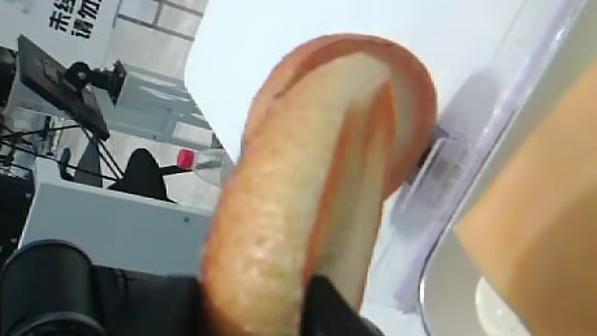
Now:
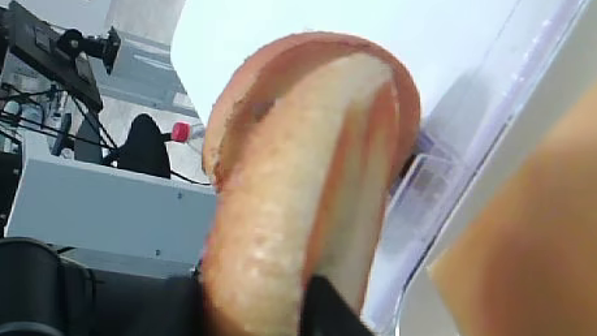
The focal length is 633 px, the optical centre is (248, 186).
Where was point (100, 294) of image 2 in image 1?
[132, 290]
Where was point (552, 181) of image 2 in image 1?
[566, 138]
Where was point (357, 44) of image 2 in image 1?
[381, 42]
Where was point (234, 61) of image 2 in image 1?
[250, 79]
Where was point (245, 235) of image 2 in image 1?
moved
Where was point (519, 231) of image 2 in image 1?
[539, 183]
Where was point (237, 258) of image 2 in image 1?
moved
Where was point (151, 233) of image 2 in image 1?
[158, 256]
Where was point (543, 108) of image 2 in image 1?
[551, 90]
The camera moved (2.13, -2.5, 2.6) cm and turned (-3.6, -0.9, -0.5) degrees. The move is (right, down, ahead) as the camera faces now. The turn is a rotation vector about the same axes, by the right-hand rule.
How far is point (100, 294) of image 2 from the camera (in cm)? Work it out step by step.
Match in image 1: (132, 290)
Lens distortion: small
Without the rotation = (132, 290) rotated by (3.6, 0.9, 0.5) degrees = (142, 248)
Disparity in y = 248 - 294 = -46 px
Pixels from centre = 248 - 186 = 62 px
Depth = (focal length * move down - pixels from centre * move ahead) / disparity = (633 * (-2.5) - 62 * 2.6) / (-46) = (-1582.5 - 161.2) / (-46) = -1743.7 / (-46) = 37.9 cm
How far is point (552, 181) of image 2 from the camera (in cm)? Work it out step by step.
Match in image 1: (566, 138)
Lens distortion: small
Without the rotation = (566, 138) rotated by (3.6, 0.9, 0.5) degrees = (581, 100)
Disparity in y = 100 - 181 = -81 px
Pixels from centre = 100 - 186 = -86 px
Depth = (focal length * move down - pixels from centre * move ahead) / disparity = (633 * (-2.5) - (-86) * 2.6) / (-81) = (-1582.5 - (-223.6)) / (-81) = -1358.9 / (-81) = 16.8 cm
